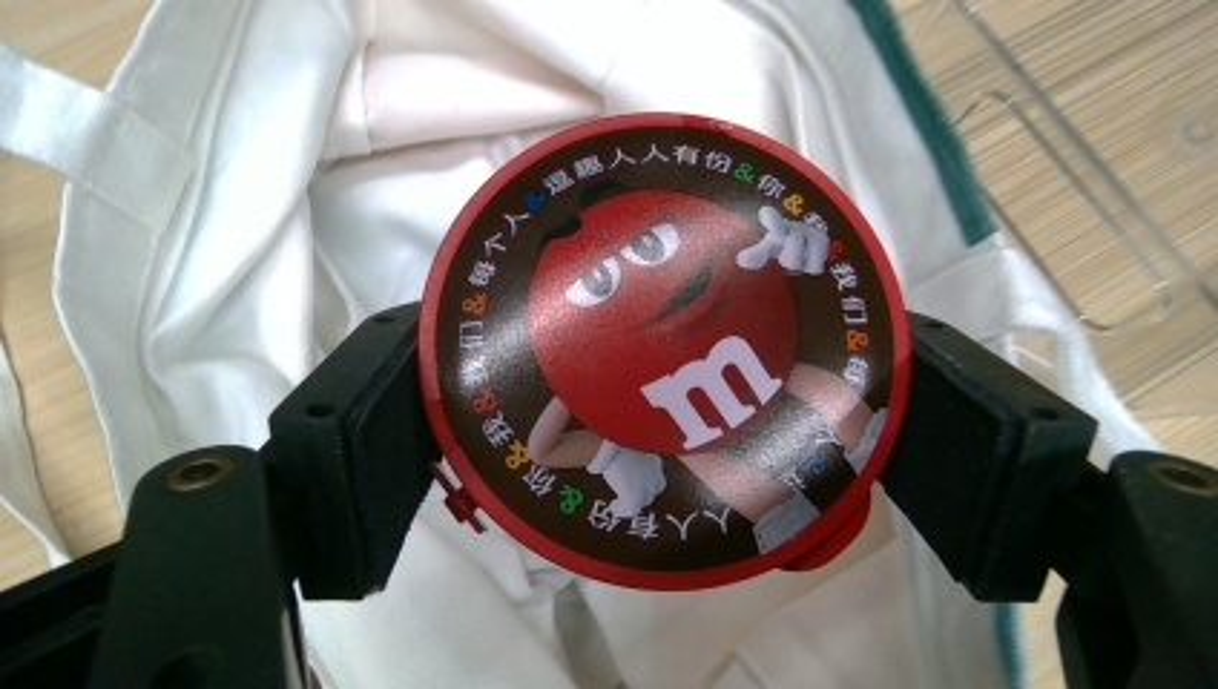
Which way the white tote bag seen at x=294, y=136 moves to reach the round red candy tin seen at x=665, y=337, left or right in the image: right.
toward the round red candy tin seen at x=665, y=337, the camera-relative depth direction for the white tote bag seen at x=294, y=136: closer
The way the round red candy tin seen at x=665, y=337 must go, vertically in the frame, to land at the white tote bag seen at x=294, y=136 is up.
